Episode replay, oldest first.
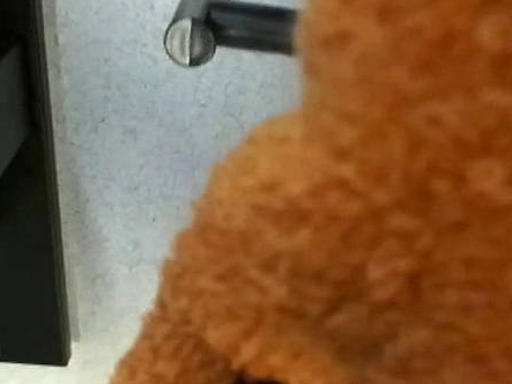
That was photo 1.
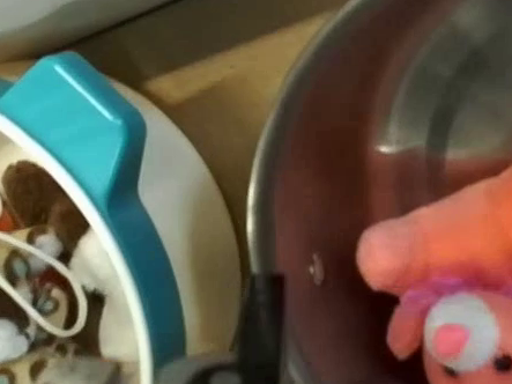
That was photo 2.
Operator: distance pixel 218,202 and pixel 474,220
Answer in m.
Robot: 0.091 meters
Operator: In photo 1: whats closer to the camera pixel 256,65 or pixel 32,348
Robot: Pixel 256,65
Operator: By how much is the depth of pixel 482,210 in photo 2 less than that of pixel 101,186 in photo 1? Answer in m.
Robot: 0.625 meters
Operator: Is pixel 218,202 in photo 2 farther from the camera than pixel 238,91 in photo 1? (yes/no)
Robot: No
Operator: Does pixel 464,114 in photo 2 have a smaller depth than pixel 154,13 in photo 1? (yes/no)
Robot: Yes
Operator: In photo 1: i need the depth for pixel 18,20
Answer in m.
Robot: 0.701 meters
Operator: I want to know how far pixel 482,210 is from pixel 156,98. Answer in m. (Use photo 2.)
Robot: 0.117 meters
